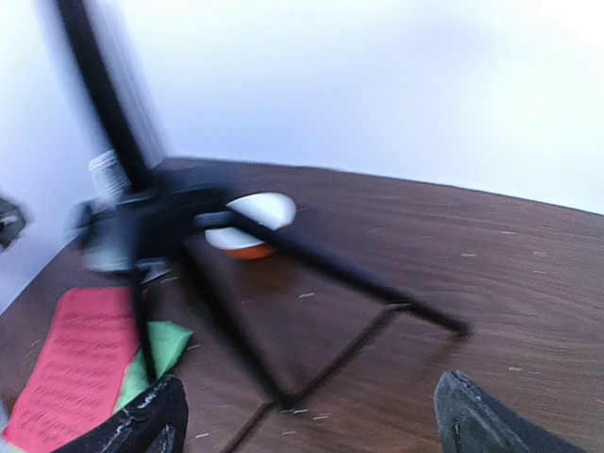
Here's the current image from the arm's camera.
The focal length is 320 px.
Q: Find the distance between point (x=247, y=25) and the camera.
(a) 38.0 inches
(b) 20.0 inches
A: b
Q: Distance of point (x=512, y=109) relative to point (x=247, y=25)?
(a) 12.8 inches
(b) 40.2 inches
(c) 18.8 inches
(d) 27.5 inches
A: c
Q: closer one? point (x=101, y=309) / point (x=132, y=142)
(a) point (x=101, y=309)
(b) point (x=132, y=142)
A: b
